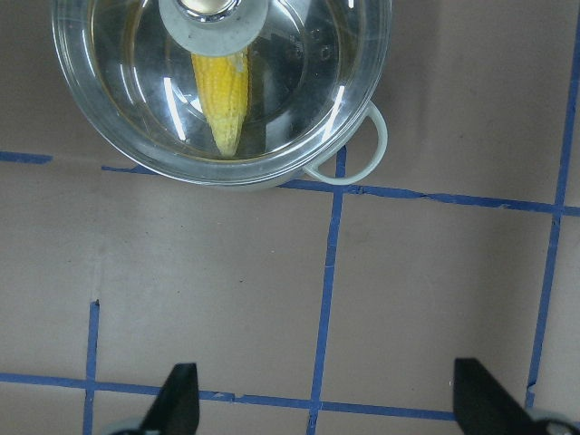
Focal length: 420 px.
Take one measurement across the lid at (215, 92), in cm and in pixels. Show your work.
True size ≈ 21.3 cm
Edge pixels: (73, 92), (372, 92)
Size in the image = 372 − 73 = 299 px
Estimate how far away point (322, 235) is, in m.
0.450
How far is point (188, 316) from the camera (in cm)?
45.5
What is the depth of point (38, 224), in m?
0.446
